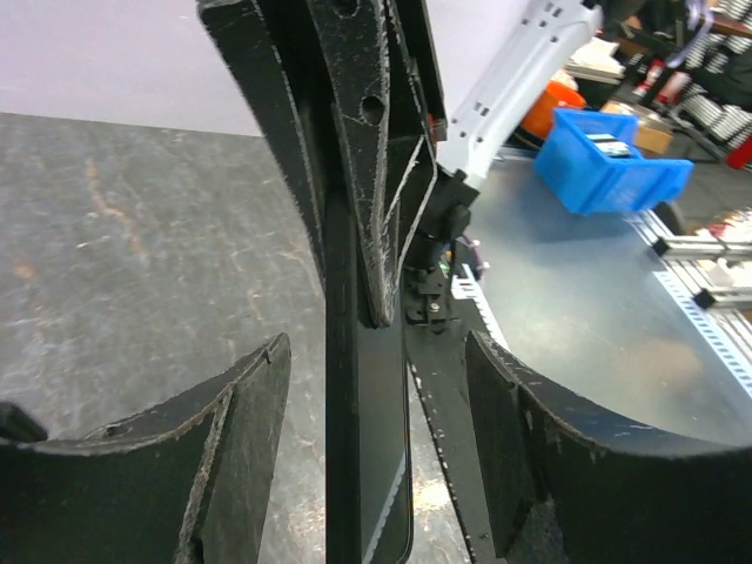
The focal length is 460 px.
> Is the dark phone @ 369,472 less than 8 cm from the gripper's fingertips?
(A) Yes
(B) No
A
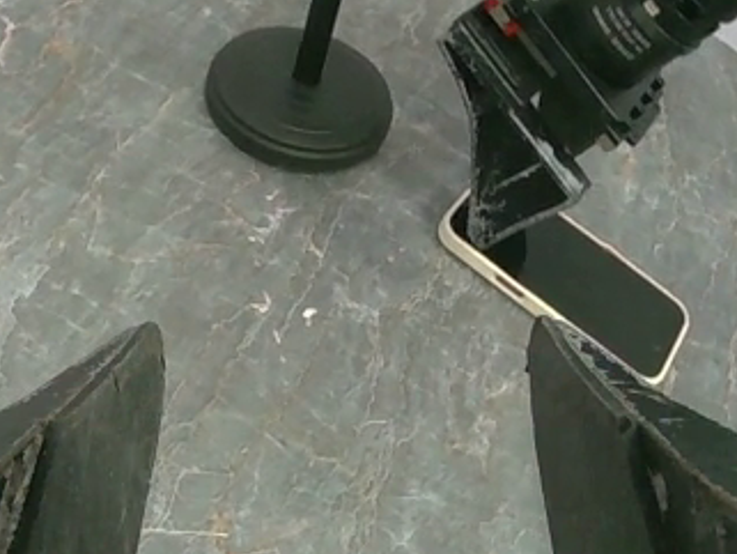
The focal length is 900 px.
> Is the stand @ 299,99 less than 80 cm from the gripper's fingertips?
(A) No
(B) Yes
B
